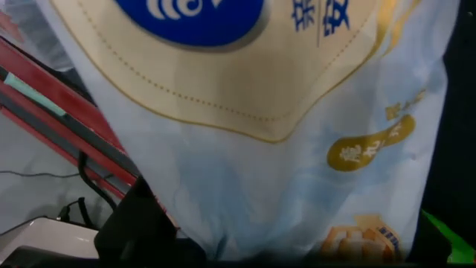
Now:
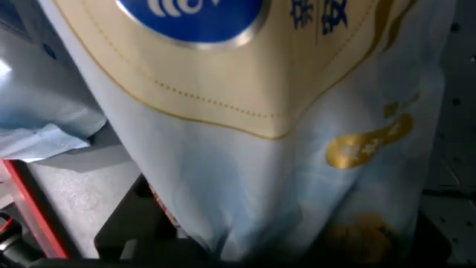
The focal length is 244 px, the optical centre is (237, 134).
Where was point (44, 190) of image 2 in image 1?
[78, 83]
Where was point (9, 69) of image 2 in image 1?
out of view
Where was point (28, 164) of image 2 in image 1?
[62, 71]
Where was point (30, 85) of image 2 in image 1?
out of view
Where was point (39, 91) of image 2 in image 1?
out of view
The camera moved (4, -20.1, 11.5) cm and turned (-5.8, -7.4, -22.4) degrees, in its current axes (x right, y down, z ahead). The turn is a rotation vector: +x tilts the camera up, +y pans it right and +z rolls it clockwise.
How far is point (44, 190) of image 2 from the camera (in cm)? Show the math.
Match in image 1: (78, 83)
Lens distortion: small
Corrected for the turn = (78, 83) rotated by (5.8, 7.4, 22.4) degrees = (148, 12)
Parallax in y = 12 - 190 = -178 px
Pixels from centre = 12 - 134 = -122 px
Depth = (focal length * move down - pixels from centre * move ahead) / parallax = (244 * (-20.1) - (-122) * 11.5) / (-178) = (-4904.4 - (-1403)) / (-178) = -3501.4 / (-178) = 19.7 cm
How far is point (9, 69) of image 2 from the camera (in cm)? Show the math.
Match in image 1: out of view, so can't triangulate
Depth ~ 11.9 cm
